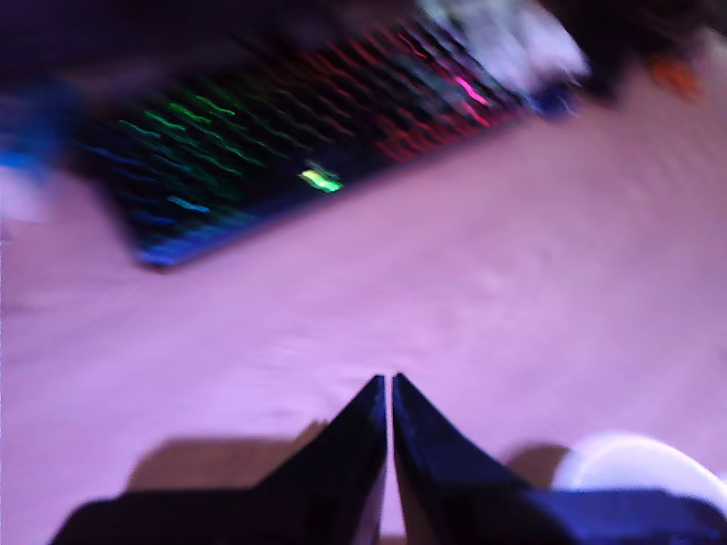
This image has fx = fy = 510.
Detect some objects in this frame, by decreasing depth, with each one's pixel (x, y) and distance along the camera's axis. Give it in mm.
small orange object: [677, 75]; 572 mm
white crumpled plastic: [519, 43]; 508 mm
black backlit keyboard: [192, 168]; 355 mm
white round bowl: [609, 460]; 222 mm

